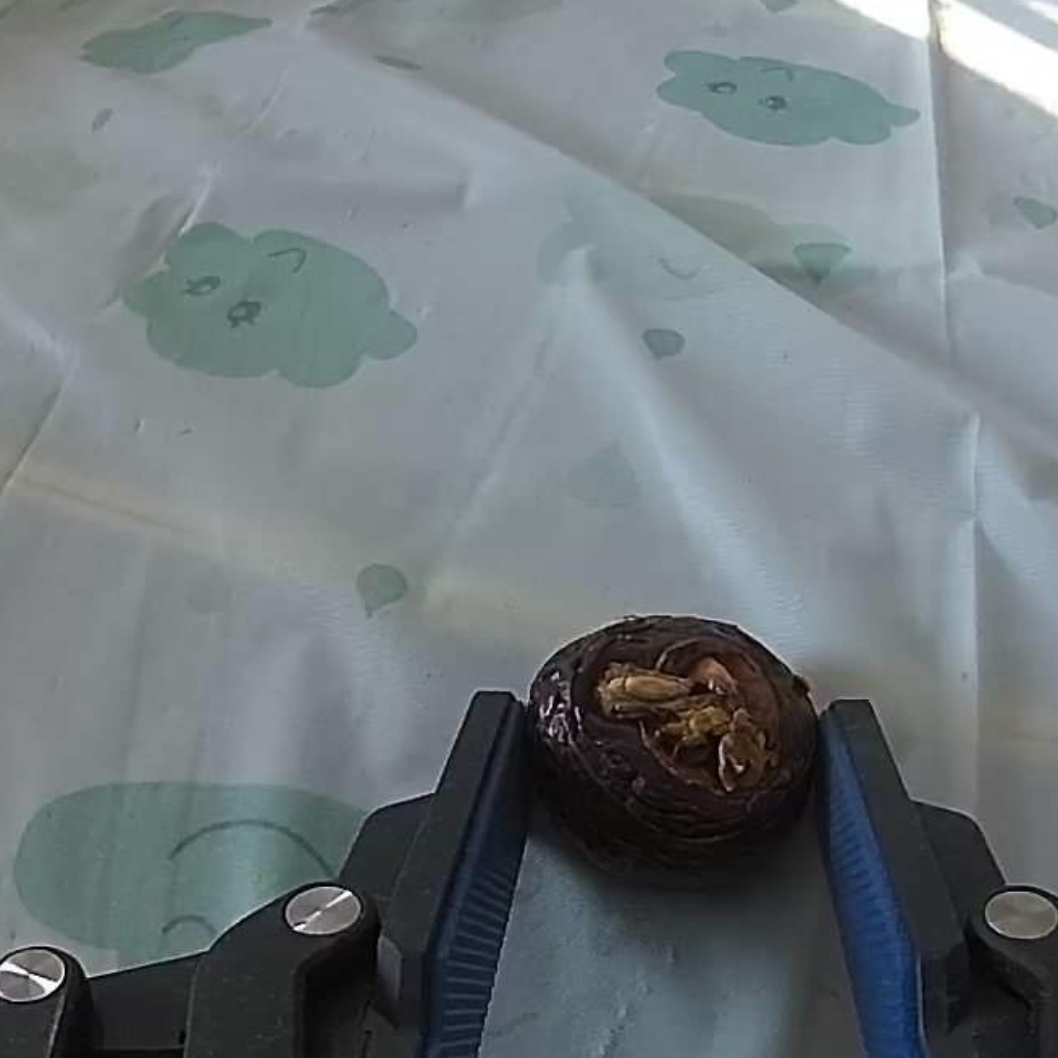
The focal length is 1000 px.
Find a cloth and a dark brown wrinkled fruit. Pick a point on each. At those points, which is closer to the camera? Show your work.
Cloth: at (370, 264), depth ≈ 19.0 cm
Dark brown wrinkled fruit: at (675, 738), depth ≈ 10.8 cm
Compare the depths: 10.8 < 19.0
Closer: dark brown wrinkled fruit
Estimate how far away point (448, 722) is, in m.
0.130
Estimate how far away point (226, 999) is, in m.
0.063
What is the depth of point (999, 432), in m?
0.165
